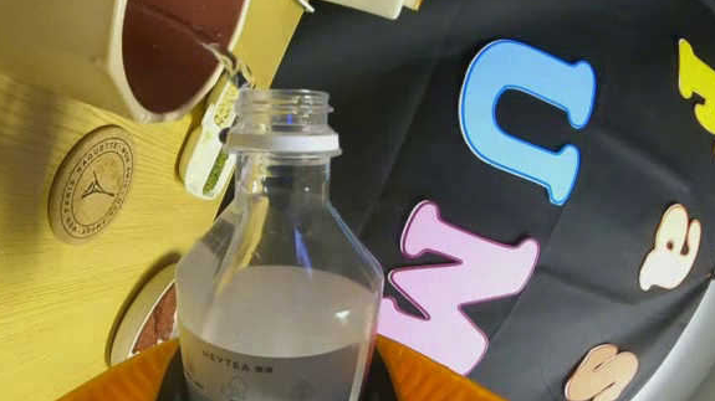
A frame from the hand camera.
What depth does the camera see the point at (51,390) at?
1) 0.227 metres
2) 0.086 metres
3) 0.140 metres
1
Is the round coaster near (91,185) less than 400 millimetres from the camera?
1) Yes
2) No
1
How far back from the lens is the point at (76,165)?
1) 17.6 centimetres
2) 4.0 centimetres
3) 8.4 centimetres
1
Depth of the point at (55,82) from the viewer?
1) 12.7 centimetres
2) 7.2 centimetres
2
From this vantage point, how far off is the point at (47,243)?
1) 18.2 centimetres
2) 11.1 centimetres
1
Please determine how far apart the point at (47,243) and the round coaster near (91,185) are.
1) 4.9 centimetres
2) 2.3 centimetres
1
